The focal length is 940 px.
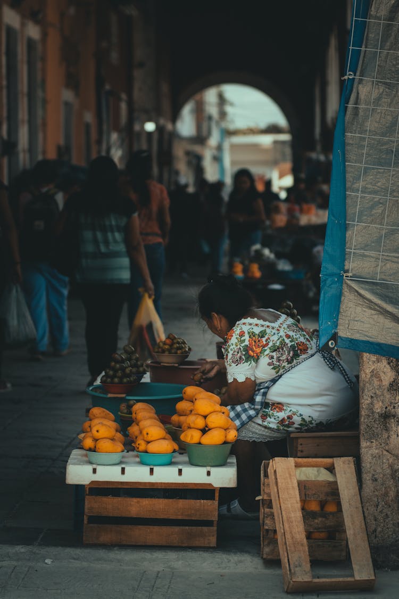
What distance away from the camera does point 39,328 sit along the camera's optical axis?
8.88 m

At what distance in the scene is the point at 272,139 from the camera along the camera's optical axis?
243 ft

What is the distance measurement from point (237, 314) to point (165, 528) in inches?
42.4

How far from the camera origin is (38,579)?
3.67 meters

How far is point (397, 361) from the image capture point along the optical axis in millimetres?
3830

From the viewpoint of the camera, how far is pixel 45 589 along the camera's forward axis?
141 inches

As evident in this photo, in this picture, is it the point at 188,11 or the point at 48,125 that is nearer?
the point at 48,125

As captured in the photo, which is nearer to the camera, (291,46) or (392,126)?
(392,126)

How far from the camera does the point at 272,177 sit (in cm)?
4656

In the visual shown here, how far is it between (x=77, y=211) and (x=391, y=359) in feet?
11.6

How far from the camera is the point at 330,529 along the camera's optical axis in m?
3.88

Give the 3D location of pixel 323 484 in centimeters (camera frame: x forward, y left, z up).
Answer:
(386, -51, -76)

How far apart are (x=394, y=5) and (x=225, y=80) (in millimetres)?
30089

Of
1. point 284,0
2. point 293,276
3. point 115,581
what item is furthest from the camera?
point 284,0

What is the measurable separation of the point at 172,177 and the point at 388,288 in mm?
28757

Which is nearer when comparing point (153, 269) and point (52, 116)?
point (153, 269)

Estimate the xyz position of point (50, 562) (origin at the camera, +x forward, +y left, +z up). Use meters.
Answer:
(3.84, 0.61, -1.07)

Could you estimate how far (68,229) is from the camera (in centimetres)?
686

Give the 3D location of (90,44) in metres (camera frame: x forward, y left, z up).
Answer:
(18.64, 2.16, 5.05)

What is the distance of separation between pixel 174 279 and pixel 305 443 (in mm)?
13291

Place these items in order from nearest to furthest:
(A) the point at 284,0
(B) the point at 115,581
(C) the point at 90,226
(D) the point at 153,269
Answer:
1. (B) the point at 115,581
2. (C) the point at 90,226
3. (D) the point at 153,269
4. (A) the point at 284,0

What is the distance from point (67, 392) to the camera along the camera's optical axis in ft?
24.2

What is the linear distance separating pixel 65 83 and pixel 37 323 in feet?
27.6
